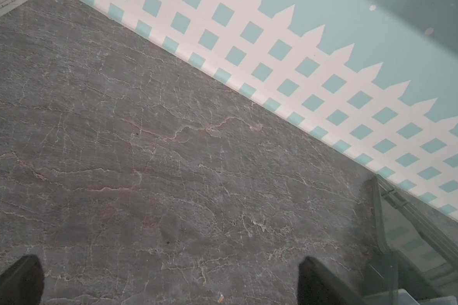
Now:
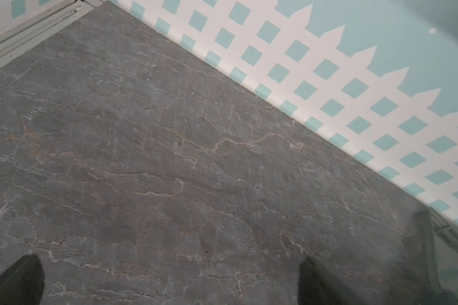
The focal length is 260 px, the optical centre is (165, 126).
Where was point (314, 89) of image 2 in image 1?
[270, 71]
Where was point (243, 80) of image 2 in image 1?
[202, 65]
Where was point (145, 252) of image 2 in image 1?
[102, 252]
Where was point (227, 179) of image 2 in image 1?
[187, 166]
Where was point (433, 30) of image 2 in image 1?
[373, 7]
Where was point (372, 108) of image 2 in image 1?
[324, 85]
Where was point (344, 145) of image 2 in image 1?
[301, 123]
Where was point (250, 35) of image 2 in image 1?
[206, 18]
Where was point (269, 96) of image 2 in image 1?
[228, 80]
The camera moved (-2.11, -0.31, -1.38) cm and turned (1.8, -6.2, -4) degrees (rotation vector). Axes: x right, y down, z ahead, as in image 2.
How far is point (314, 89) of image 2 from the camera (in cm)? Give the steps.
In image 1: (270, 71)
Lens distortion: small
Corrected for the turn = (270, 71) rotated by (-1.8, 6.2, 4) degrees = (307, 86)
Shift in x = 307 - 314 = -7 px, too small to triangulate
Depth ~ 48.8 cm
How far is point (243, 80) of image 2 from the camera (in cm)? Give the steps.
In image 1: (202, 65)
Lens distortion: small
Corrected for the turn = (202, 65) rotated by (-1.8, 6.2, 4) degrees = (235, 76)
Shift in x = 235 - 243 = -8 px, too small to triangulate
Depth ~ 52.9 cm
